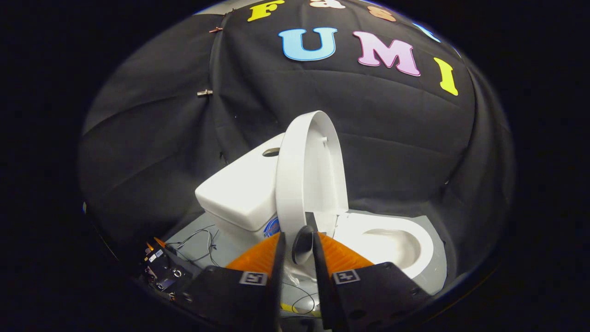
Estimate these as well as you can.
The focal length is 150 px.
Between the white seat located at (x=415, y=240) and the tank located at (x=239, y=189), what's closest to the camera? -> Looks like the tank.
